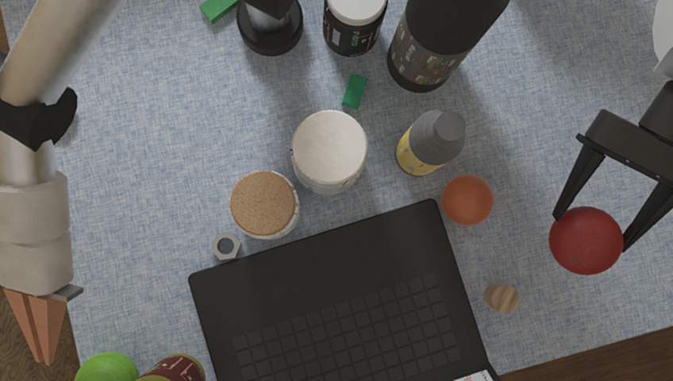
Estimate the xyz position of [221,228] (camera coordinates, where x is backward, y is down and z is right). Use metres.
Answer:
(-0.741, 0.049, -0.146)

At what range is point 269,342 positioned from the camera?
0.719 metres

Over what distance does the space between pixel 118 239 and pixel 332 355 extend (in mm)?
304

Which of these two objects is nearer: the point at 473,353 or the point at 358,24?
the point at 358,24

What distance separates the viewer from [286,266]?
728mm

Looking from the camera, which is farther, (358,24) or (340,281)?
(340,281)

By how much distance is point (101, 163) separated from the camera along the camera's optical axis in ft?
2.435

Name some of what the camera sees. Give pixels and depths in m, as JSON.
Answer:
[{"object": "nut", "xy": [217, 244], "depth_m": 0.722}, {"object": "cylinder", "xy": [501, 298], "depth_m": 0.714}, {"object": "jar", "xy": [264, 205], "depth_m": 0.627}]

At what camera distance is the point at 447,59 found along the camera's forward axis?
2.067 ft

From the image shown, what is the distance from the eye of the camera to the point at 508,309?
713 millimetres

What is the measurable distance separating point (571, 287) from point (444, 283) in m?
0.168

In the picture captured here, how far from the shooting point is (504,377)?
145.8 cm

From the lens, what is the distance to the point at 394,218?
0.740 metres

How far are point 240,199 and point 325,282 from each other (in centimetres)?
17.2

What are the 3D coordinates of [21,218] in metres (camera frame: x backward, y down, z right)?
(-0.515, 0.025, -0.278)

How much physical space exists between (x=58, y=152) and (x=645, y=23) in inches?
31.13

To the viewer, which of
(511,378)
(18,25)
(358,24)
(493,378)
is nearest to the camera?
(358,24)

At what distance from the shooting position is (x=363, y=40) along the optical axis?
0.706 meters
